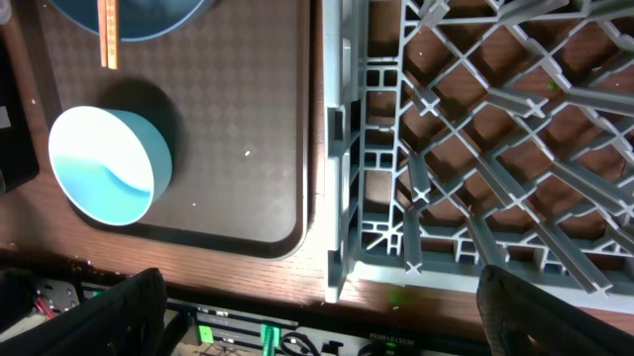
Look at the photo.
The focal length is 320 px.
If the left and right halves of the photo were swapped, would the light-blue cup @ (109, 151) end up in the right half?
=> yes
Tapping the light-blue cup on its right edge sends it which way, away from the centre or toward the centre of the image?
=> away from the centre
